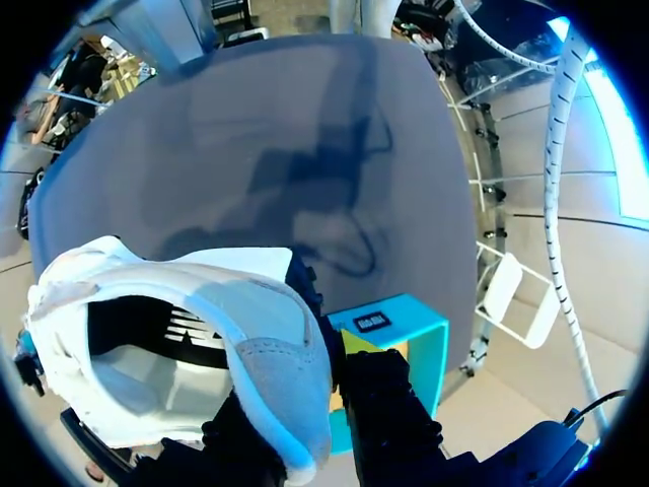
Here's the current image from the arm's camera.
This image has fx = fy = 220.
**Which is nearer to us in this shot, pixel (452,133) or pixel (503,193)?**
pixel (452,133)

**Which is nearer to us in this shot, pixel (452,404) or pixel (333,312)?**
pixel (333,312)

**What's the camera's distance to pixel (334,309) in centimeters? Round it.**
around 40 cm

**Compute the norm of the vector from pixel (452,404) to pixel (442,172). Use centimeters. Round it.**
around 229 cm

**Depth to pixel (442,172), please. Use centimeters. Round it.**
around 41 cm

